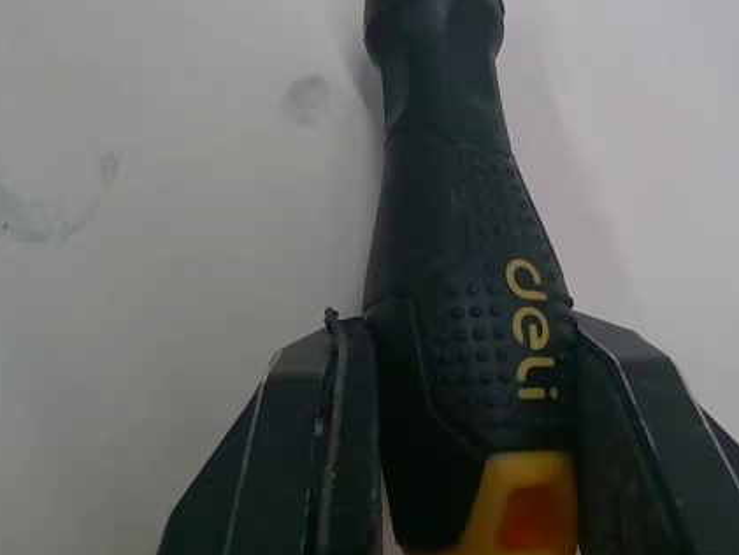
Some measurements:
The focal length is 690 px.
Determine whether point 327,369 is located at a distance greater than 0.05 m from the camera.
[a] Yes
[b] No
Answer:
a
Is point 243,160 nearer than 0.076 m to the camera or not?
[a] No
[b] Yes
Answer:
a
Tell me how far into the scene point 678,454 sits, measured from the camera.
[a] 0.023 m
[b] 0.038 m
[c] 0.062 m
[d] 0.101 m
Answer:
c
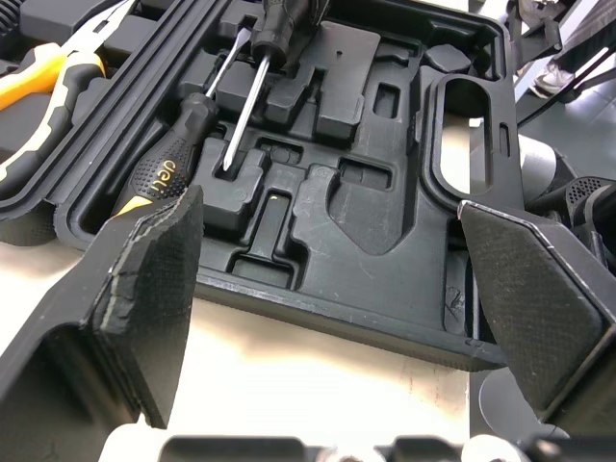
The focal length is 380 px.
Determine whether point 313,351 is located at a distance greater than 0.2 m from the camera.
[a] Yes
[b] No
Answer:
b
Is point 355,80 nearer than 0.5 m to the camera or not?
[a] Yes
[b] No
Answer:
a
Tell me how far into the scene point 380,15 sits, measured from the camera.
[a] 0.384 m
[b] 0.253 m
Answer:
b
